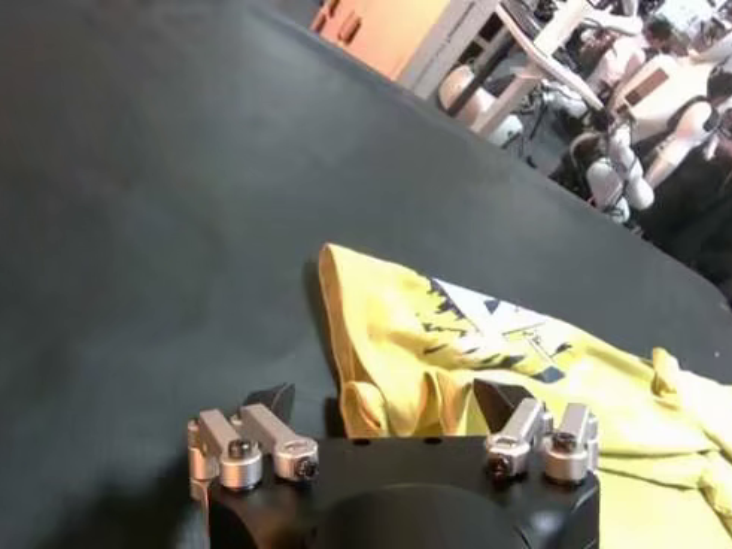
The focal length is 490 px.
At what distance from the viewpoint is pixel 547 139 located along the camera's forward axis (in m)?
4.160

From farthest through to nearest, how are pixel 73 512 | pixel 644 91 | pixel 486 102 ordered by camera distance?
pixel 486 102 → pixel 644 91 → pixel 73 512

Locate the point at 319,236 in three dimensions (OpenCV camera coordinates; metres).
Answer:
(-0.030, -0.024, 0.316)

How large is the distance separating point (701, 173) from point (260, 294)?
3.407 m

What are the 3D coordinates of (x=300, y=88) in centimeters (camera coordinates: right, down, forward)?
(-5.6, -15.7, 41.5)

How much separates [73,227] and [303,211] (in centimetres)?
13.8

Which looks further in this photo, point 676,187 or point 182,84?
point 676,187

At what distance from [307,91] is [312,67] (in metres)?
0.045

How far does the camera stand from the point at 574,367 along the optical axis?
366 mm

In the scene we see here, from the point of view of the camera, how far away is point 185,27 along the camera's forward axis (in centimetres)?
36.5

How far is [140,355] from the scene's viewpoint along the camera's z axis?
0.664ft

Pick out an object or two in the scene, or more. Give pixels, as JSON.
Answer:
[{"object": "shirt", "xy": [544, 388]}]

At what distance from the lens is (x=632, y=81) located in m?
2.009

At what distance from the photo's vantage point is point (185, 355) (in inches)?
8.42

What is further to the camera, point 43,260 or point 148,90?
point 148,90

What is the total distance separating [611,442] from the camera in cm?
32.6

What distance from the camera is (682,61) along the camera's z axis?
1.913m

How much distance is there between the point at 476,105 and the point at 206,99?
9.137 feet
